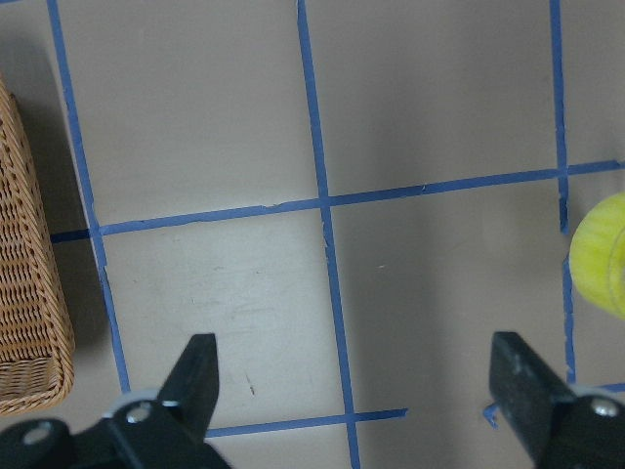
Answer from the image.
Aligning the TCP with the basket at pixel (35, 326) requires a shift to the left.
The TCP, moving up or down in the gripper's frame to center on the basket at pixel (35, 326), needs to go 12.1 cm down.
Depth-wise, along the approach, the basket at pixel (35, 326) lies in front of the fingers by 28.5 cm.
